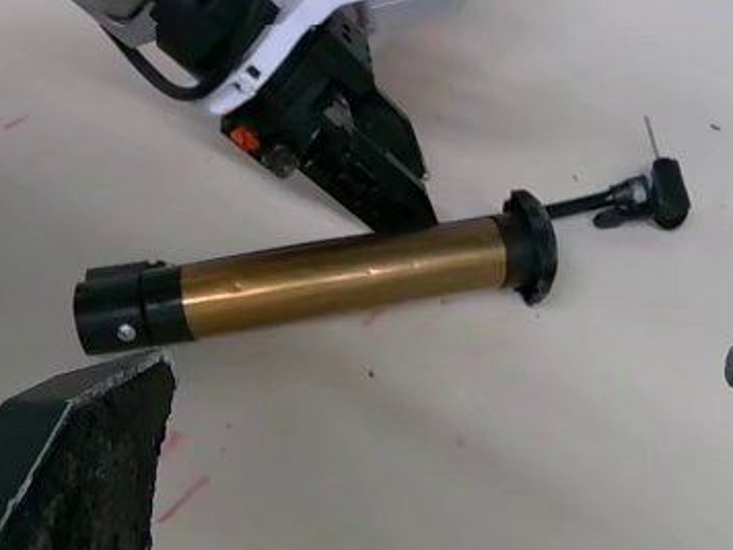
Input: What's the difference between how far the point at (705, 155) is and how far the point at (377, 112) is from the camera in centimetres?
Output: 7.4
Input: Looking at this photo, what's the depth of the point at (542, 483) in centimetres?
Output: 26.8
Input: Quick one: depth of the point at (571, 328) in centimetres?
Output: 31.6
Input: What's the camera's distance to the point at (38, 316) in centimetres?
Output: 31.8
